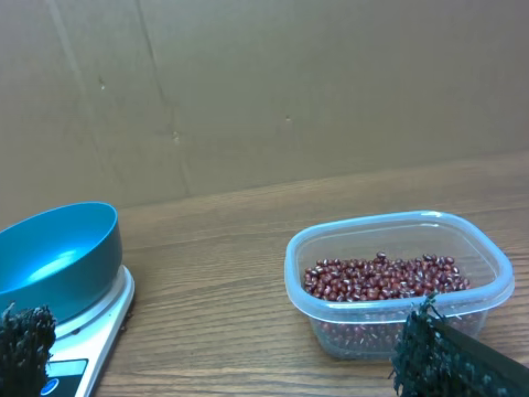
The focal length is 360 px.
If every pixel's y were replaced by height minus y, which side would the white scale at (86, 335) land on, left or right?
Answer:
Left
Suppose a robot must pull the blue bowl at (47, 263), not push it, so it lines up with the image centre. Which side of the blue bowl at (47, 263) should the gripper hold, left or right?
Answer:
Right
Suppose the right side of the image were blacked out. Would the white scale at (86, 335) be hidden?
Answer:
No
